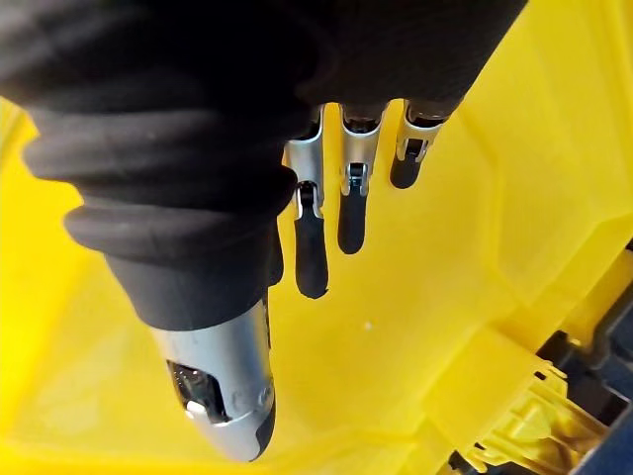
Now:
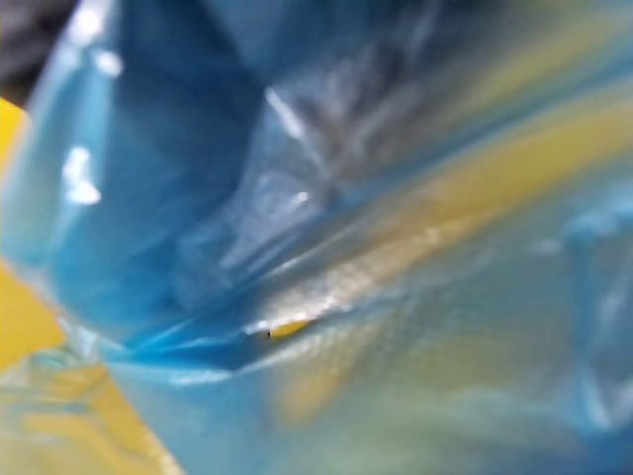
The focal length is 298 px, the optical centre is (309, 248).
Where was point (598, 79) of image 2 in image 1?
out of view
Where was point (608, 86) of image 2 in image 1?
out of view
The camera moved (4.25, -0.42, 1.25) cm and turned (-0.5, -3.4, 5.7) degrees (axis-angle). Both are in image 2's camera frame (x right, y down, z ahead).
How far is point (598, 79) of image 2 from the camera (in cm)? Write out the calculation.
In image 1: out of view, so can't triangulate
Depth: about 7.6 cm
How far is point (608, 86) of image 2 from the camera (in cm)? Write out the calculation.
In image 1: out of view, so can't triangulate
Depth: about 7.6 cm
